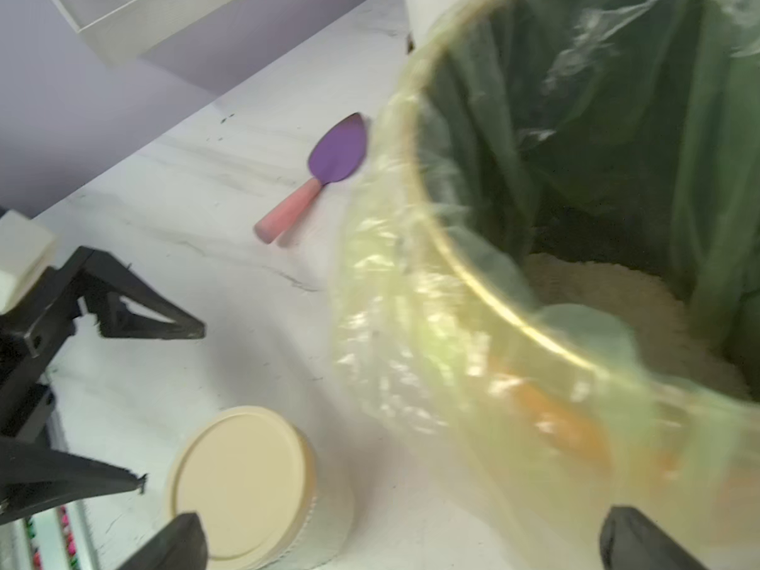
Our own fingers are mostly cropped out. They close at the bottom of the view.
Range to the jar near (255,485)? No need to be exact. -> Close to 23cm.
Which side of the fingers is the jar near (255,485) on, and how far over? No need to be exact. -> I'd say 8cm to the left.
